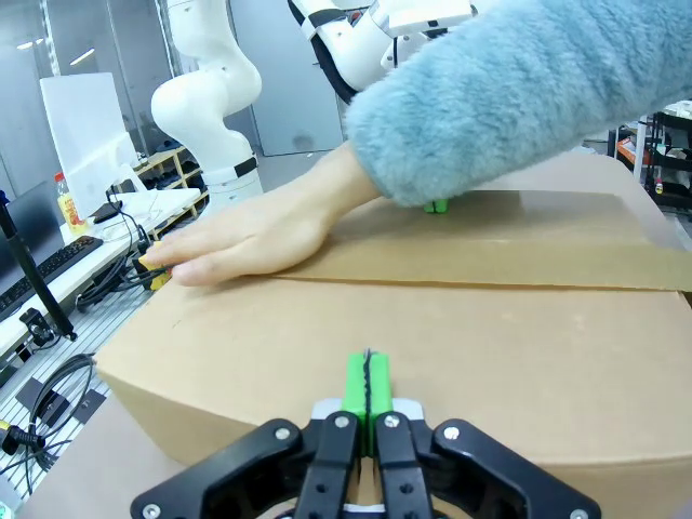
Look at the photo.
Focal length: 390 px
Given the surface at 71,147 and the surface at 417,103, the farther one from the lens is the surface at 71,147.
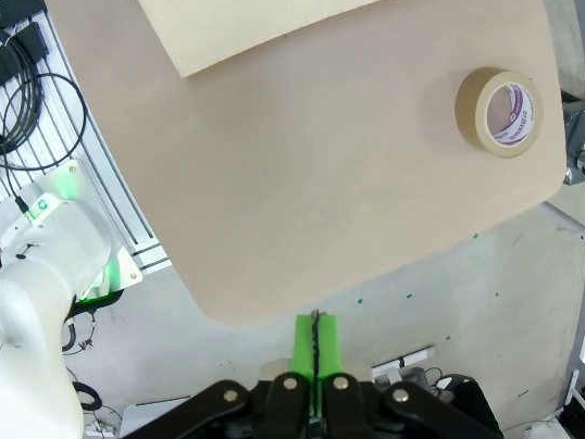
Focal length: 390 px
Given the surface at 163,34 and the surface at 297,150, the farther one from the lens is the surface at 297,150.
